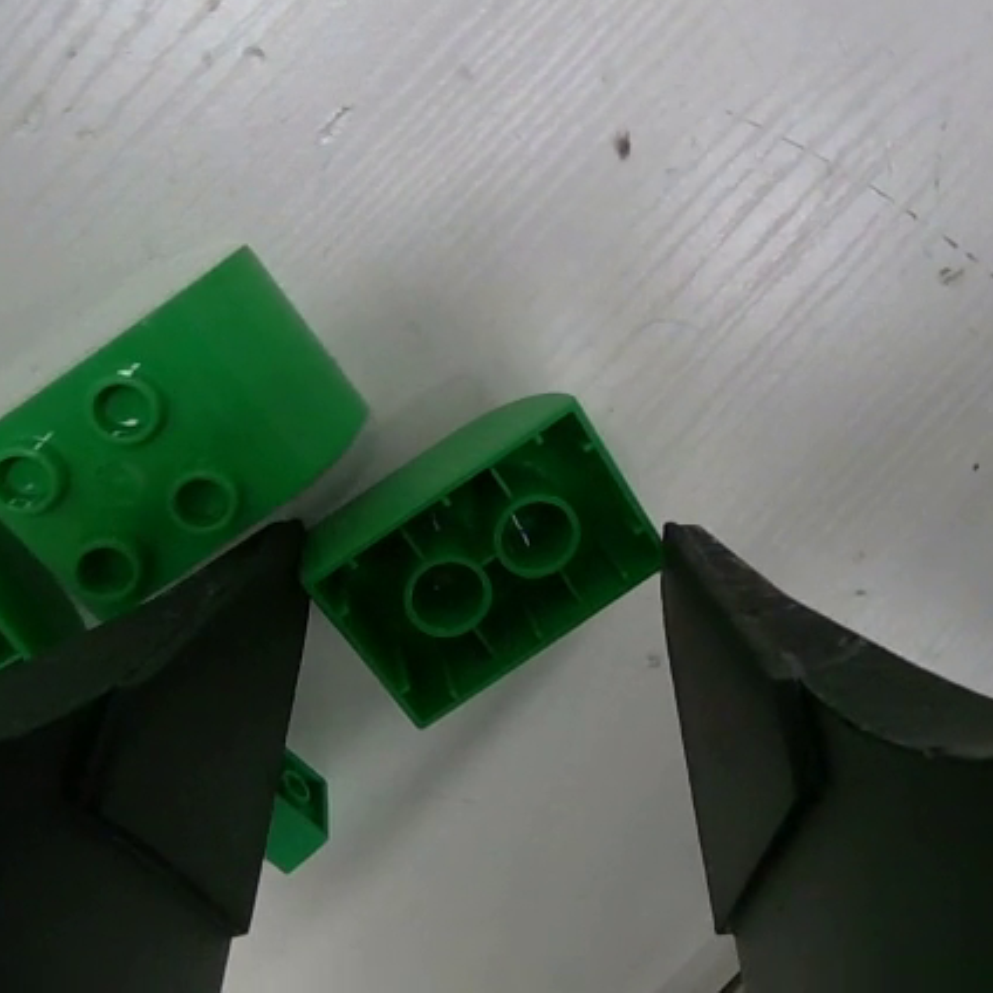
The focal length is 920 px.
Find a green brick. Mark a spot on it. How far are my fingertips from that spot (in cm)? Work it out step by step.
Where the fingertips would meet: at (481, 544), depth ≈ 14.9 cm
Green brick: at (507, 535), depth ≈ 13.5 cm
Forward = object depth − fingertip depth = 13.5 − 14.9 = -1.4 cm
Right of the fingertips ≈ 0.4 cm
Down from the fingertips ≈ -0.3 cm
Straight-line distance = √(forward² + right² + down²) = √((-1.4)² + 0.4² + (-0.3)²) = 1.5 cm
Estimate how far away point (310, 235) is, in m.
0.139
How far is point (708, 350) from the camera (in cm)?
15.8
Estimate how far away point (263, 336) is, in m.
0.131
